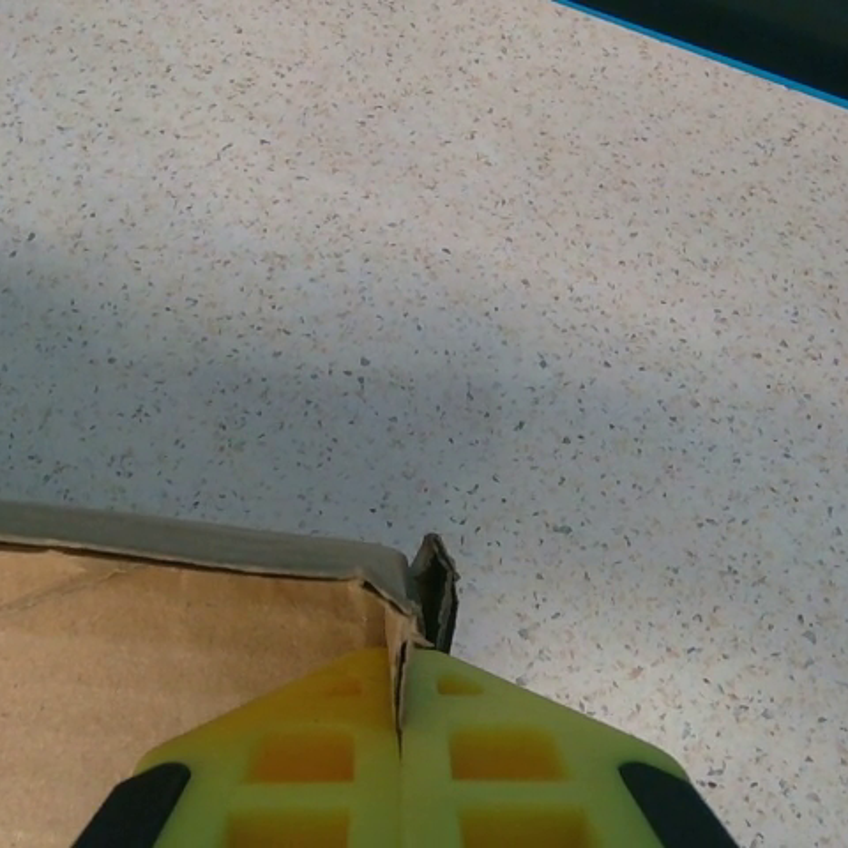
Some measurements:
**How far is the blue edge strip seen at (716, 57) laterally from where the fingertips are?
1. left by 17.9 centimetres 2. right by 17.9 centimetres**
2.

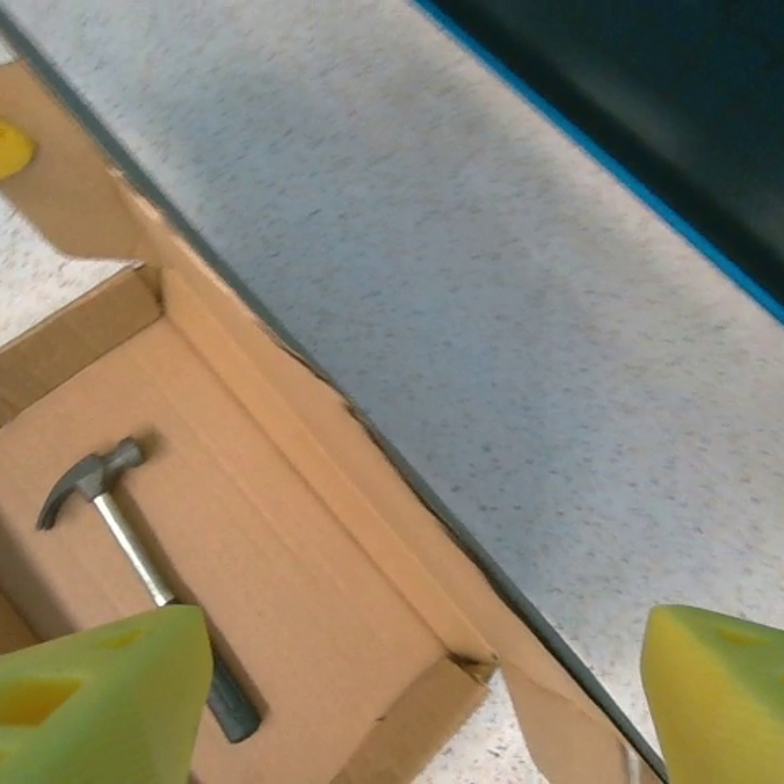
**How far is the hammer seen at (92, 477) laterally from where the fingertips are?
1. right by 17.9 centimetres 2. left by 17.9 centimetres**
2.

